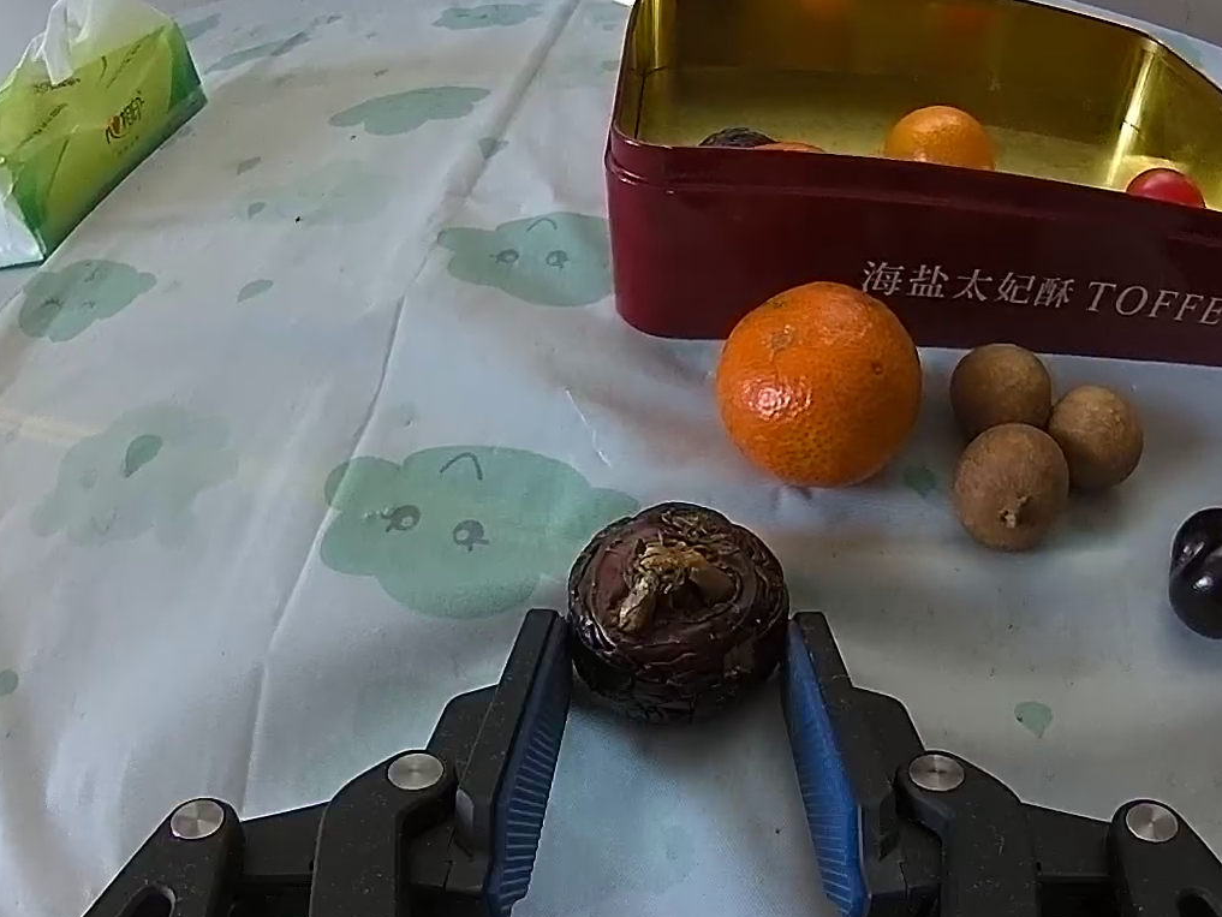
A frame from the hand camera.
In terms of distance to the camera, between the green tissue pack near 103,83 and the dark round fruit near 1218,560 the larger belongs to the green tissue pack.
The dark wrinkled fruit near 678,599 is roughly 0.035 meters across.
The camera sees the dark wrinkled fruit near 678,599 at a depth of 0.110 meters.
